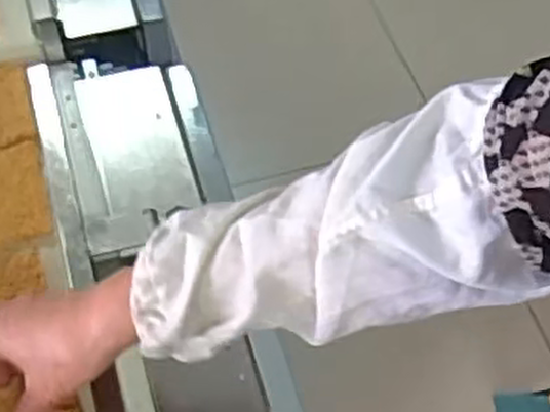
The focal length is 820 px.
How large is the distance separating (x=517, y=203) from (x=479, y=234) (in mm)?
26

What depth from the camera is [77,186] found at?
2.120ft

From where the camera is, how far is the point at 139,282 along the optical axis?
0.435 metres

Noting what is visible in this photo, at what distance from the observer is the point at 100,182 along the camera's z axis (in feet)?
2.156

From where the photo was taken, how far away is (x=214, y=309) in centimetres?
42.7

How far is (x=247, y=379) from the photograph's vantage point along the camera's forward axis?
1.798 ft

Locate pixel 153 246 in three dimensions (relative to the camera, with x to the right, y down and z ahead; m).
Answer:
(-0.064, 0.022, 0.438)

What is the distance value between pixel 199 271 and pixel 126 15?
0.403 m

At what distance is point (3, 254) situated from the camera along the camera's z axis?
60.7cm

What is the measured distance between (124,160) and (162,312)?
0.884ft

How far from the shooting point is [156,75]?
28.23 inches

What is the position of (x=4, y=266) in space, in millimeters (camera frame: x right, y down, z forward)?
(-196, 46, 601)

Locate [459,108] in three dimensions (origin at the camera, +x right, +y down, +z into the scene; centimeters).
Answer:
(8.1, -4.2, 36.9)

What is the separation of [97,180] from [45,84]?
107 mm

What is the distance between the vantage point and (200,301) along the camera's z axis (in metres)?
0.428

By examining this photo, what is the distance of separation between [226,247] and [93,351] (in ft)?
0.329

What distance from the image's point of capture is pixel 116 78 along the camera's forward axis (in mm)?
719
